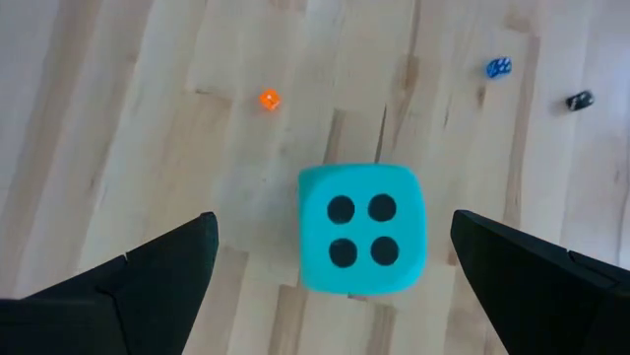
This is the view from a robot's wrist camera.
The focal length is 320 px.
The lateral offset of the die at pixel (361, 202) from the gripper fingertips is 1.8 centimetres to the right.
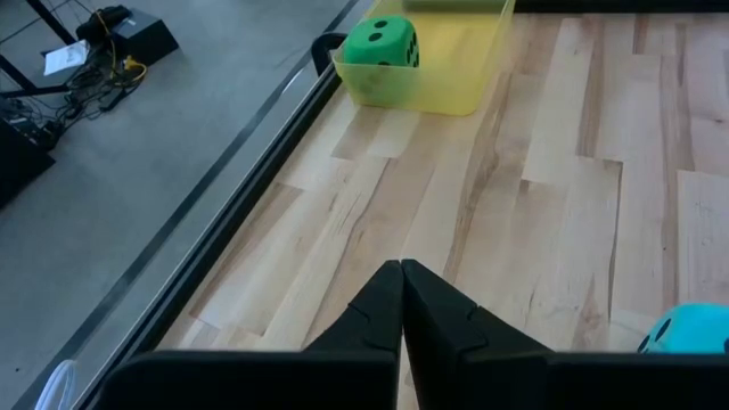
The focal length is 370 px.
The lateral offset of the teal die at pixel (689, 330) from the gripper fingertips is 16.3 centimetres to the right.
